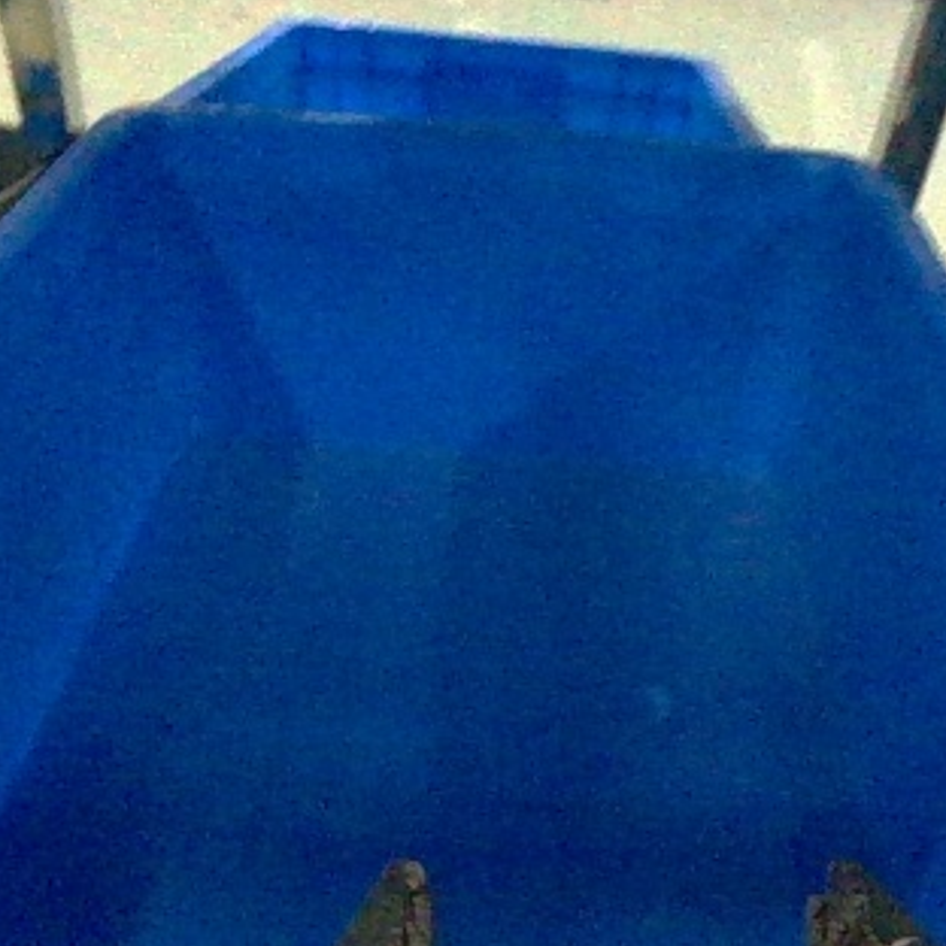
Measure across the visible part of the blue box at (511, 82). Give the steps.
True size: about 34.4 cm
Opposite edges: (219, 63), (733, 97)
Apparent size = sqrt((733 - 219)^2 + (97 - 63)^2) = 515 px
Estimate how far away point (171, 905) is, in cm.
39.7
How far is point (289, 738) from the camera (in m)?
0.46
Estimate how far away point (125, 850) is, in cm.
41.0
